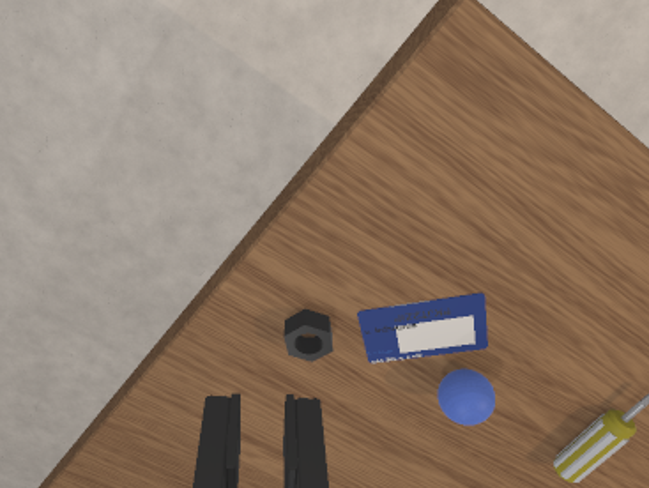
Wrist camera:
Question: As seen in the photo, which lies farther from the camera: the spot at (400,190) or the screwdriver at (598,442)? Reply in plain English.
Answer: Of the two, the spot at (400,190) and the screwdriver at (598,442), the farther is the screwdriver at (598,442).

Question: How far off is the spot at (343,469) from whoever took this picture (cm)? Reply in plain English.
Answer: The camera's distance to the spot at (343,469) comes out to 50.4 cm.

Question: What's the camera's distance to the ball at (465,396) (cm)? Reply in plain English.
Answer: Looking through the camera, the ball at (465,396) is about 39.6 cm away.

Question: What distance separates the nut at (305,343) from the camera (cm)? Reply in plain English.
Answer: In camera coordinates, the nut at (305,343) has a depth of 40.0 cm.

Question: Estimate how far from the lens the card at (425,327) is. Use cm. Reply in plain English.
Answer: The camera is separated from the card at (425,327) by 40.1 cm.

Question: Where along the depth axis is the spot at (619,342), counting from the camera (cm)? Reply in plain English.
Answer: The z-distance from the camera to the spot at (619,342) is 41.1 cm.

